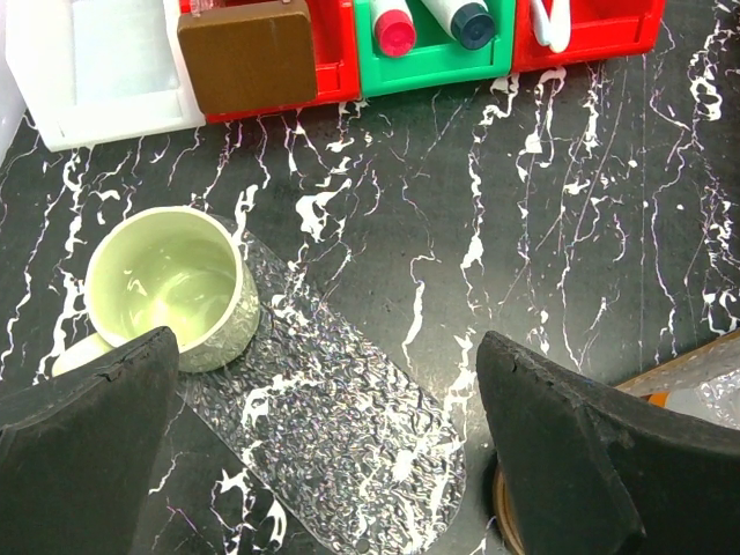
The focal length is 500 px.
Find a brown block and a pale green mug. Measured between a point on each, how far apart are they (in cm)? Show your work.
Brown block: pixel (246, 43), depth ≈ 29.4 cm
Pale green mug: pixel (168, 278), depth ≈ 34.4 cm
Gap in the image plane ≈ 15.2 cm
Depth gap = 34.4 - 29.4 = 5.0 cm
Distance = √(gap in the image plane² + depth gap²) = √(15.2² + 5.0²) = 16.0 cm
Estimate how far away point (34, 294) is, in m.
0.37
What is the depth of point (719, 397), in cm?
23.7
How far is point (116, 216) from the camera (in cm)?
38.6
